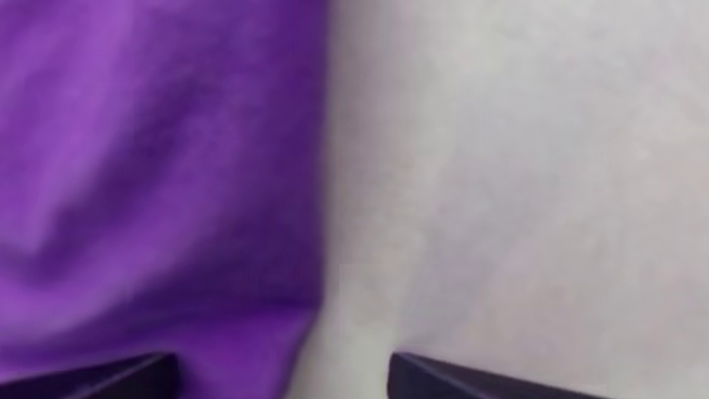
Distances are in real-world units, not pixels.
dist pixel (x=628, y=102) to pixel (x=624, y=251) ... 3cm.
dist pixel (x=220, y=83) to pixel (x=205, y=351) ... 5cm.
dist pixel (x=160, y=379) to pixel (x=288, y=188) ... 4cm.
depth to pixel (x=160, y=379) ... 9cm.
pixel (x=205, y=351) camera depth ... 10cm.
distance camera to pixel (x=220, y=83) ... 9cm.
